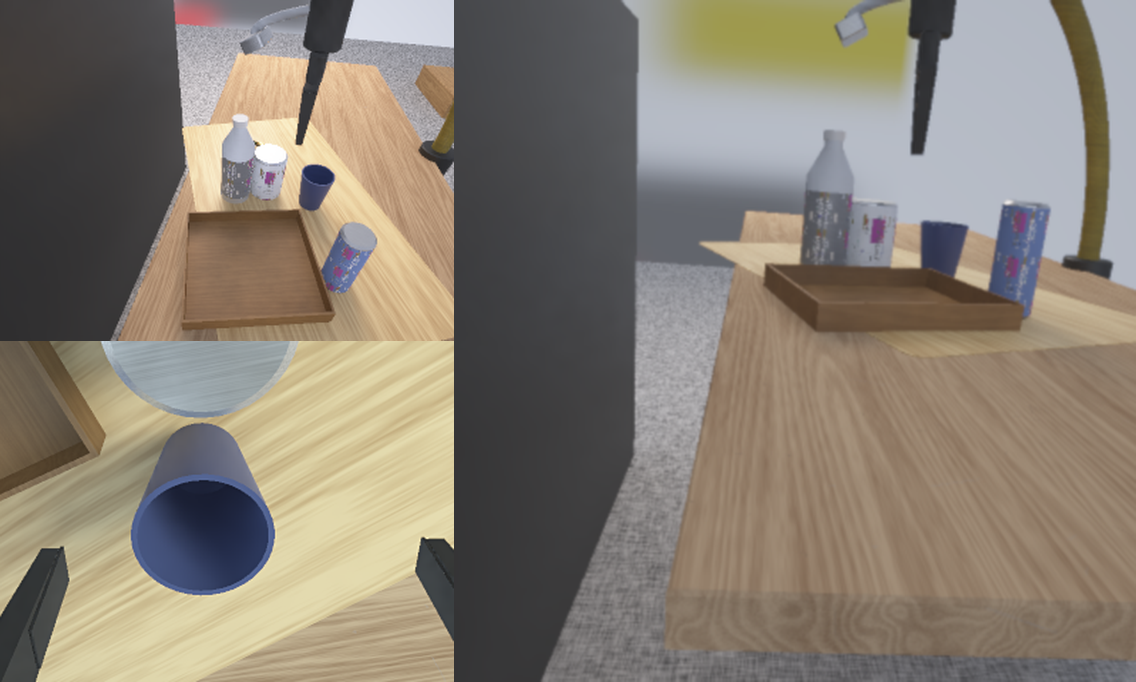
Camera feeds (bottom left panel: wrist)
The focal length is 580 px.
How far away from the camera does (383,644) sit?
0.440m

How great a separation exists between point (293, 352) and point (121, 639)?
27.9cm

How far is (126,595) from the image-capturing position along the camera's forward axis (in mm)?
404

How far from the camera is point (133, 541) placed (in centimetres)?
27.8

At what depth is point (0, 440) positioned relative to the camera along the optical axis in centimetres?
33.8

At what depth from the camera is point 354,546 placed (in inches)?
15.42

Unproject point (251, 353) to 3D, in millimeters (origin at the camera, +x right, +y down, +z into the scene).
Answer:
(9, -57, 212)

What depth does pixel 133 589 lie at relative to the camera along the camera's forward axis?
401 mm

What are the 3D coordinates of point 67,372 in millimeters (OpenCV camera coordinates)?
(-89, -77, 321)

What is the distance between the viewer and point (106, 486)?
1.180 ft

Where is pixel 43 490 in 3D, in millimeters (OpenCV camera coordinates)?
(-114, -13, 359)

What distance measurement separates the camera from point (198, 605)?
41.1 cm

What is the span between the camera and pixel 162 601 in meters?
0.408
